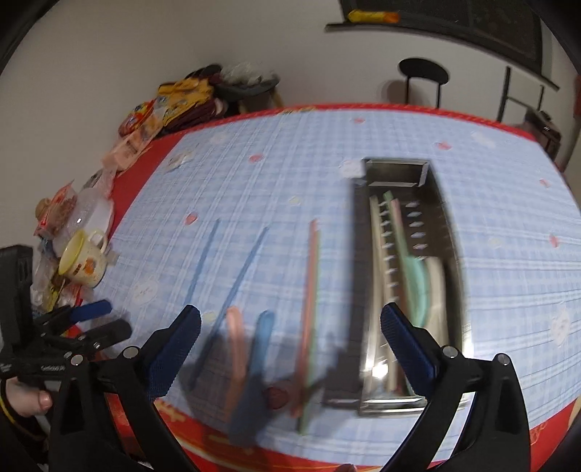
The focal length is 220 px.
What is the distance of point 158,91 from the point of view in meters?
0.740

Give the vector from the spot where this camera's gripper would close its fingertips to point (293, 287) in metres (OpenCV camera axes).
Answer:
(0.003, 0.013, 0.111)

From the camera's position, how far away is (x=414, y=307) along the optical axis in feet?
0.573

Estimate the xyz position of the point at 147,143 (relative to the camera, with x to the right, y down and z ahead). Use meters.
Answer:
(-0.527, -0.366, 0.649)

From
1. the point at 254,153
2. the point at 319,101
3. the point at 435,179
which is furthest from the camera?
the point at 319,101

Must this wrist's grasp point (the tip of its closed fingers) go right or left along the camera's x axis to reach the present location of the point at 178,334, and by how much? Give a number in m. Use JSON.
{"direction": "left", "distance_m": 0.048}

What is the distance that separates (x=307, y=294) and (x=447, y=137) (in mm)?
405

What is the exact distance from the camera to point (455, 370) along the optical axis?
50 millimetres

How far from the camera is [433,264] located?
196 millimetres

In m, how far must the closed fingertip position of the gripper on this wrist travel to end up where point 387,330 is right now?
0.058

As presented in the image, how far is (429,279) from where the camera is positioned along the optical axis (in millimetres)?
187

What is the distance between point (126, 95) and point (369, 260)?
1.064 meters

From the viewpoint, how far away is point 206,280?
27.2 centimetres

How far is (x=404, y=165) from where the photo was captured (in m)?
0.256

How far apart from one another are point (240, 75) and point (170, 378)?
1137 millimetres

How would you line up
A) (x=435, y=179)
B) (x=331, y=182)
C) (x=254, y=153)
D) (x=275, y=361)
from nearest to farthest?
1. (x=275, y=361)
2. (x=435, y=179)
3. (x=331, y=182)
4. (x=254, y=153)

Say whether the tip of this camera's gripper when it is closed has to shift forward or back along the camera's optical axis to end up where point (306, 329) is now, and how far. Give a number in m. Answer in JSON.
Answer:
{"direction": "forward", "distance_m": 0.079}

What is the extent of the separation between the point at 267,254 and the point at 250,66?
99.8 cm

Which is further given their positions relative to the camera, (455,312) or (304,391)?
(304,391)

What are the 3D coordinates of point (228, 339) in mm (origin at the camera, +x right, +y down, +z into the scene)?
(-66, 106, 221)

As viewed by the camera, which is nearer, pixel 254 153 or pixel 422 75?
pixel 254 153

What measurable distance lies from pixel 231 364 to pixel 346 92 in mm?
1299

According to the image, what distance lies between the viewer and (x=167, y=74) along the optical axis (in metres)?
0.760

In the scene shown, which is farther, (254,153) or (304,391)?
(254,153)

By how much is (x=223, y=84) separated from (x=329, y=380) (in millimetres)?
1121

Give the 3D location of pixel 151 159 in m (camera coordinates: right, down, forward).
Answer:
(-0.423, -0.251, 0.557)

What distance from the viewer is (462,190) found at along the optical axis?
25.3 cm
